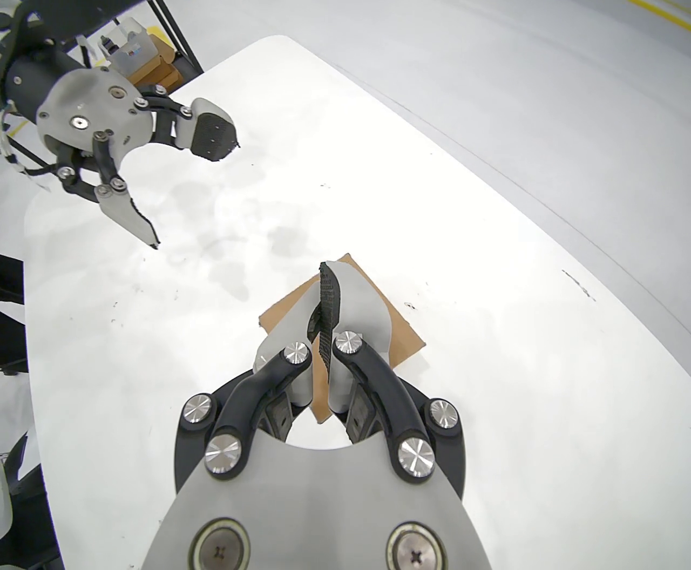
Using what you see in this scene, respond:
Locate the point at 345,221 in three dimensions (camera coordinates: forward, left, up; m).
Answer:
(0.290, -0.021, 0.066)

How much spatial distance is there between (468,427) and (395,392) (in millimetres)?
182

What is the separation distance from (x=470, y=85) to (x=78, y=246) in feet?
5.523

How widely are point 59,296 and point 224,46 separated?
7.608ft

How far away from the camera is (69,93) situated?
0.165 m

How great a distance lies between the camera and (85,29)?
0.119 m

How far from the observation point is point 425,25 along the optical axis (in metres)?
1.463

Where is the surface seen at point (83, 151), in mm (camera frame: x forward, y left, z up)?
(179, 171, 93)

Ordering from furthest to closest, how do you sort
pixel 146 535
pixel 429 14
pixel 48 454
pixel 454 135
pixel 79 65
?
pixel 429 14
pixel 454 135
pixel 48 454
pixel 146 535
pixel 79 65

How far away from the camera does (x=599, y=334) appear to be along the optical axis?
19.8 centimetres

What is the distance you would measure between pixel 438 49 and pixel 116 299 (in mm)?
1925

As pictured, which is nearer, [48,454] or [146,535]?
[146,535]

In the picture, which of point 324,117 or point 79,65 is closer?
point 79,65

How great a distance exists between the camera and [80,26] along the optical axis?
0.384ft

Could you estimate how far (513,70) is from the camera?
3.939ft

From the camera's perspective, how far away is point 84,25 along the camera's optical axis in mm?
117

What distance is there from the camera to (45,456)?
27.6 cm

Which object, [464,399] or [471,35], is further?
[471,35]

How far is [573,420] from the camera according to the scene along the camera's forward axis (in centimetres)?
18.4

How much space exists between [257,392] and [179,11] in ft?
12.266

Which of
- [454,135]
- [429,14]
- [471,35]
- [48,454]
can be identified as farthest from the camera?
[429,14]

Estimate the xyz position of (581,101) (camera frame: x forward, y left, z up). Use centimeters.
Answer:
(105.6, -120.6, 84.6)

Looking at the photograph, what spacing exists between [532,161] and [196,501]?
1428 millimetres
